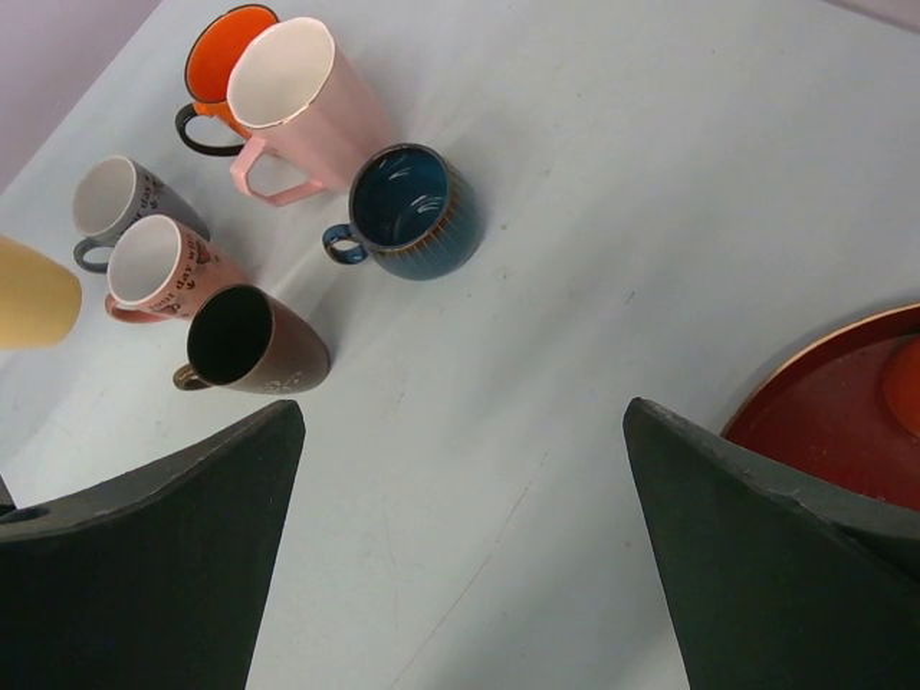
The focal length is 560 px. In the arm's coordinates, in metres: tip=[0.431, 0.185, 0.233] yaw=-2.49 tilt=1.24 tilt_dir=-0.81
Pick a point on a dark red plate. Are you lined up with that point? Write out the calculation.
Dark red plate: pixel (820, 417)
Spot straight below the gripper: (575, 484)
Error right in the image ~ 0.137 m
Error up in the image ~ 0.030 m
Image right, in the arm's axes = (cos(yaw), sin(yaw)) = (cos(-2.49), sin(-2.49)) = (-0.795, -0.606)
Image up, in the arm's axes = (-sin(yaw), cos(yaw)) = (0.606, -0.795)
Move = error right * image right + error up * image up = 0.137 * (-0.795, -0.606) + 0.030 * (0.606, -0.795) = (-0.091, -0.107) m
New position = tip + move = (0.431, 0.185) + (-0.091, -0.107) = (0.340, 0.078) m
Distance to move = sqrt((-0.091)**2 + (-0.107)**2) = 0.140 m
Lined up (within 0.02 m)? 0.140 >= 0.02, so no
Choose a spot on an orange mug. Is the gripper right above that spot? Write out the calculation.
Orange mug: pixel (232, 32)
Spot straight below the gripper: (575, 484)
Error right in the image ~ -0.237 m
Error up in the image ~ 0.354 m
Image right, in the arm's axes = (cos(yaw), sin(yaw)) = (cos(-2.49), sin(-2.49)) = (-0.795, -0.606)
Image up, in the arm's axes = (-sin(yaw), cos(yaw)) = (0.606, -0.795)
Move = error right * image right + error up * image up = -0.237 * (-0.795, -0.606) + 0.354 * (0.606, -0.795) = (0.403, -0.138) m
New position = tip + move = (0.431, 0.185) + (0.403, -0.138) = (0.834, 0.047) m
Distance to move = sqrt(0.403**2 + (-0.138)**2) = 0.426 m
Lined up (within 0.02 m)? 0.426 >= 0.02, so no
